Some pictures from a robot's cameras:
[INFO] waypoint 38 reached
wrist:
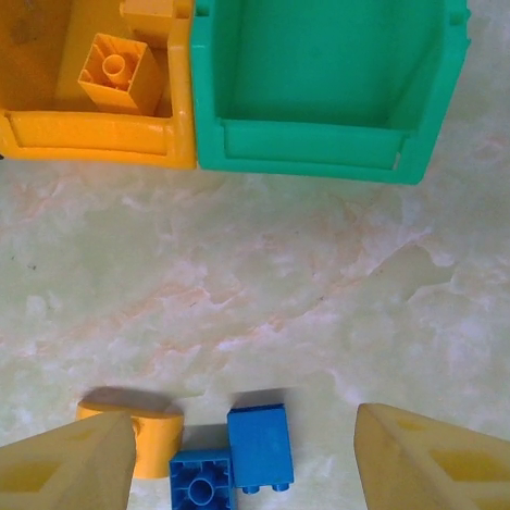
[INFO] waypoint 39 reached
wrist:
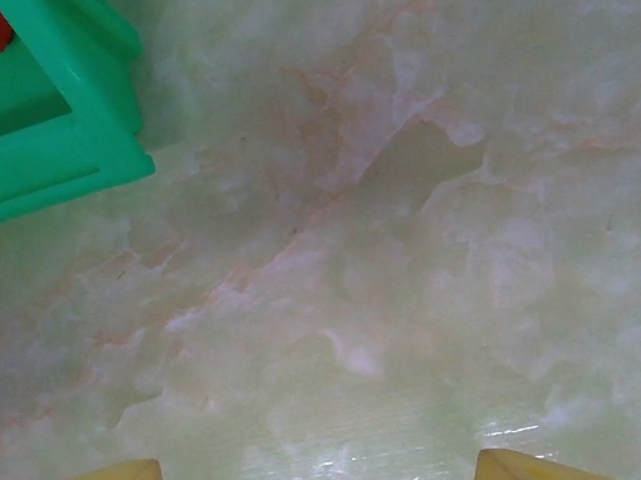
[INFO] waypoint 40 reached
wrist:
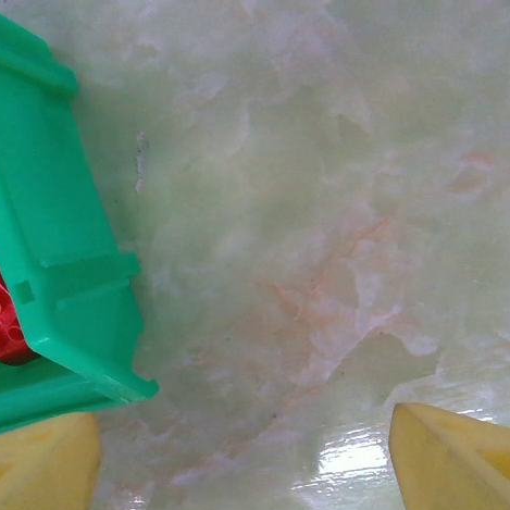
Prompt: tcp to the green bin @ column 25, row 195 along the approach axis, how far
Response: 0.069 metres

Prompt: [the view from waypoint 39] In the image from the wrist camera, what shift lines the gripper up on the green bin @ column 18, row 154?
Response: left 0.098 metres and up 0.044 metres

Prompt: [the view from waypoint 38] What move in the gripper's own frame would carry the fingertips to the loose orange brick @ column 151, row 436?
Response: left 0.047 metres, down 0.109 metres and forward 0.098 metres

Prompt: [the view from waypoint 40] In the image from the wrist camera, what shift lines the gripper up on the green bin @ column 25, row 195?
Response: left 0.072 metres and up 0.033 metres

